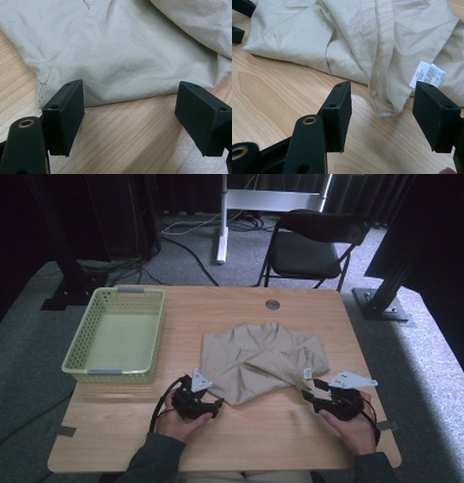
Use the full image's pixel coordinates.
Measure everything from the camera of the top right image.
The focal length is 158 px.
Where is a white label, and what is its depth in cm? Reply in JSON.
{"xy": [427, 74], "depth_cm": 14.1}
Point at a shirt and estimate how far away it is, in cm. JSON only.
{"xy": [384, 105], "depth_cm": 13.4}
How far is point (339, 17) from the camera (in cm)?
16.4
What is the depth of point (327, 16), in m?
0.19
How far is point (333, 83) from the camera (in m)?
0.18
